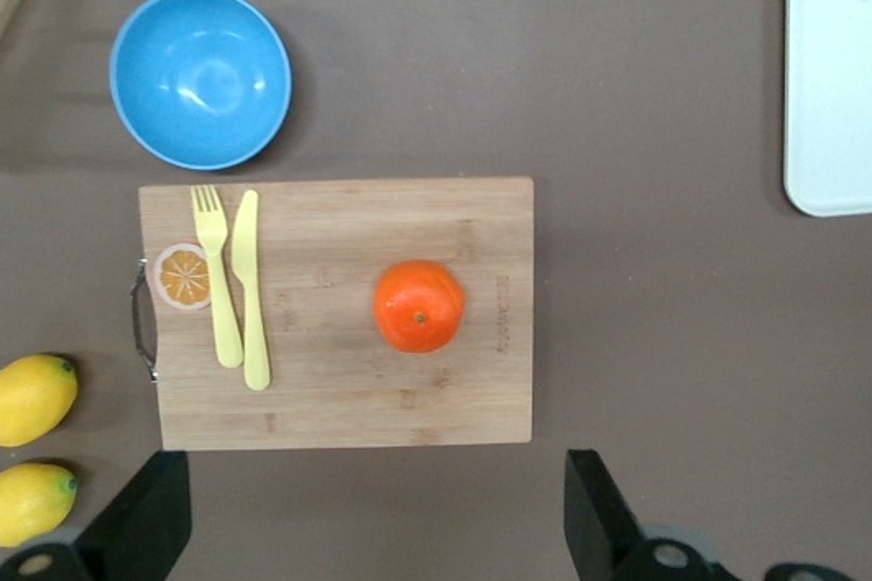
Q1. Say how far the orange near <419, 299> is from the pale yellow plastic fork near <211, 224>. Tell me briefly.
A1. About 0.186 meters.

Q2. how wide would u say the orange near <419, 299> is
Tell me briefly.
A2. Around 0.070 meters across.

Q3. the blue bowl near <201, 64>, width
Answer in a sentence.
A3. It measures about 0.133 meters.

